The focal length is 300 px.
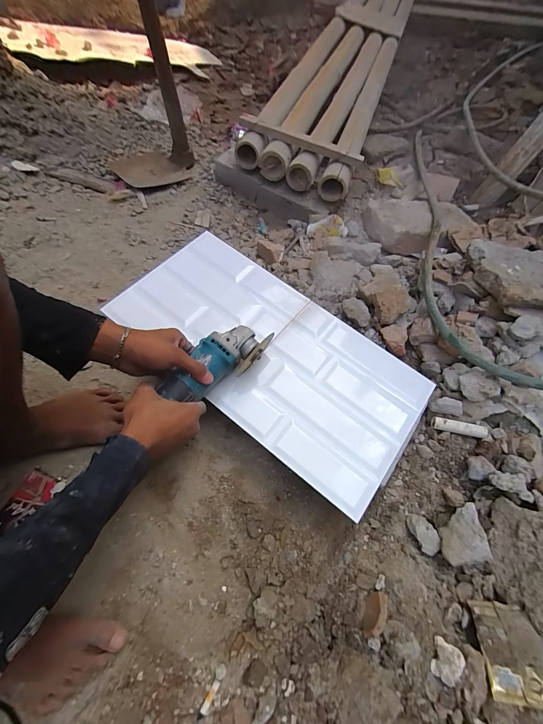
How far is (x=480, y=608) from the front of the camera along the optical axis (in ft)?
1.418

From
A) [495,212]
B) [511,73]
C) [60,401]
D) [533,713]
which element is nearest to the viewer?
[533,713]

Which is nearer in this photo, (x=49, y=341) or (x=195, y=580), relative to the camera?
(x=49, y=341)

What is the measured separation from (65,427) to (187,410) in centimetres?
23.9

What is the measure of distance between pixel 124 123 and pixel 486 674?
1.507 metres

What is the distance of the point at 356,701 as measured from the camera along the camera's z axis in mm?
384

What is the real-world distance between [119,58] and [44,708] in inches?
67.09

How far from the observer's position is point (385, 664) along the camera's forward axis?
1.305 ft

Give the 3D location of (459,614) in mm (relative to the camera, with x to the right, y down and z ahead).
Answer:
(272, 366, 439)

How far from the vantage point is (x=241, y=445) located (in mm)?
589

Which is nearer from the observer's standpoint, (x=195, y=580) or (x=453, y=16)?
(x=195, y=580)

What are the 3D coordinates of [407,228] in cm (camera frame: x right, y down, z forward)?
(35.3, -34.6, 78.9)

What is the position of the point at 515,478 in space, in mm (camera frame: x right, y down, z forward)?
(402, 193, 500)

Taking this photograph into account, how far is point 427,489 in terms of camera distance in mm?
547

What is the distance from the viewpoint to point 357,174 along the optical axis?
1.046m

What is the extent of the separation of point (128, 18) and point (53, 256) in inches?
49.02

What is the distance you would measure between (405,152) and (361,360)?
0.993m

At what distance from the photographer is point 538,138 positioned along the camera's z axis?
2.941ft

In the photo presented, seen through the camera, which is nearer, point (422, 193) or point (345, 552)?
point (345, 552)

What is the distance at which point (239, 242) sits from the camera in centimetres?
83.0

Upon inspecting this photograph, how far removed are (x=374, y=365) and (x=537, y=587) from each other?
386 millimetres

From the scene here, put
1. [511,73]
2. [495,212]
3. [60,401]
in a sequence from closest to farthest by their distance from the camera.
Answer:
[60,401] < [495,212] < [511,73]

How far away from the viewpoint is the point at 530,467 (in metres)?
0.514
